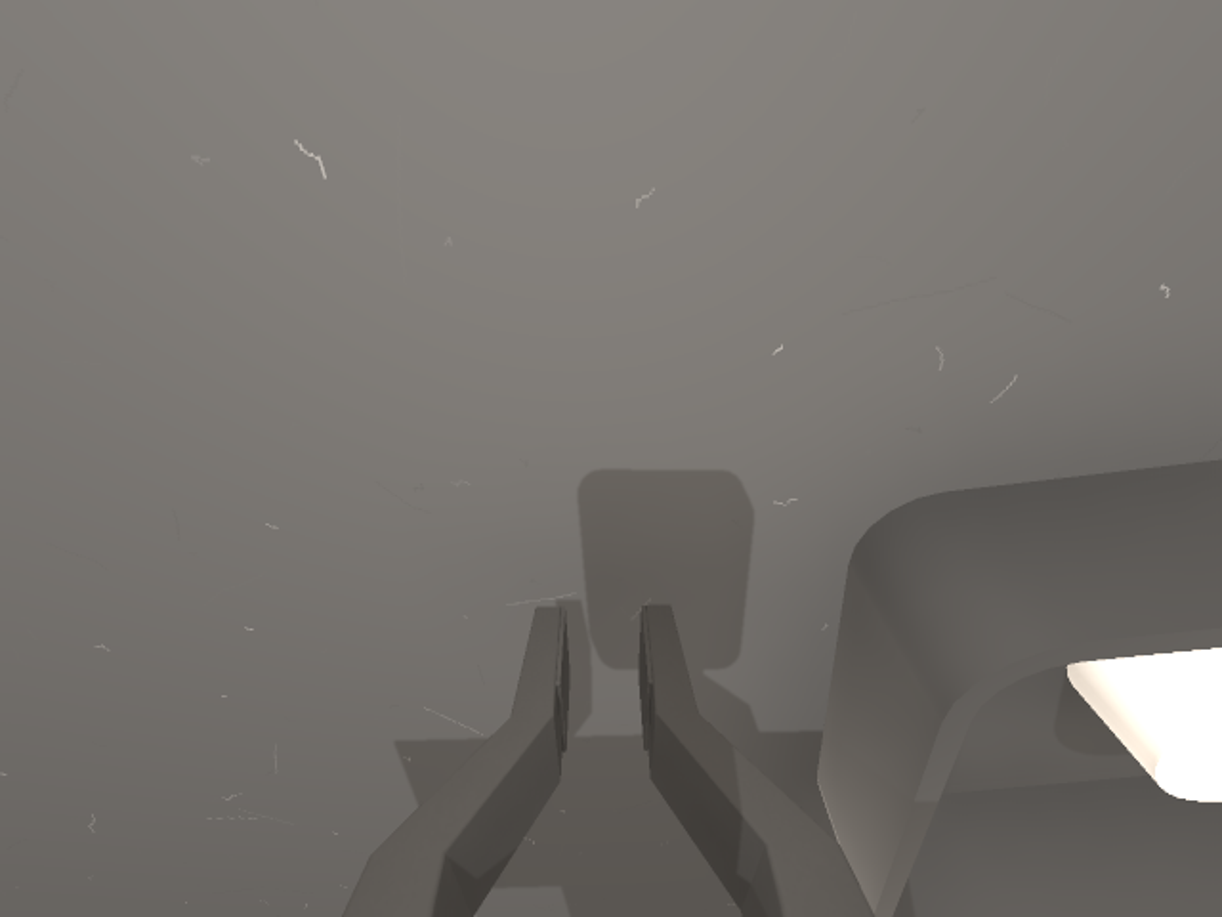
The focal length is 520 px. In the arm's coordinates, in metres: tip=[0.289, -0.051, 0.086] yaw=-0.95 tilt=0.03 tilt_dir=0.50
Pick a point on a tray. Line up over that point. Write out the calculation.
Tray: at (1035, 746)
Spot straight below the gripper: (602, 581)
Offset right in the image ≈ 0.141 m
Offset up in the image ≈ -0.073 m
Image right, in the arm's axes = (cos(yaw), sin(yaw)) = (cos(-0.95), sin(-0.95)) = (0.582, -0.813)
Image up, in the arm's axes = (-sin(yaw), cos(yaw)) = (0.813, 0.582)
Move = offset right × image right + offset up × image up = 0.141 × (0.582, -0.813) + (-0.073) × (0.813, 0.582) = (0.023, -0.157) m
Goal = tip + move = (0.289, -0.051) + (0.023, -0.157) = (0.312, -0.208) m
Length of the move = √(0.023² + (-0.157)²) = 0.159 m
Lined up before the move (within 0.02 m)? 0.159 ≥ 0.02, so no
